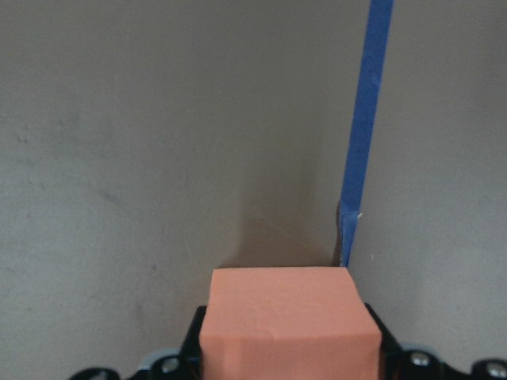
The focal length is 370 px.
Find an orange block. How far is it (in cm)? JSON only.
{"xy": [279, 324], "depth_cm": 12.4}
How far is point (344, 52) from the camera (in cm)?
15.6
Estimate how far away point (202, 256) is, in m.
0.169
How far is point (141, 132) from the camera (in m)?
0.156
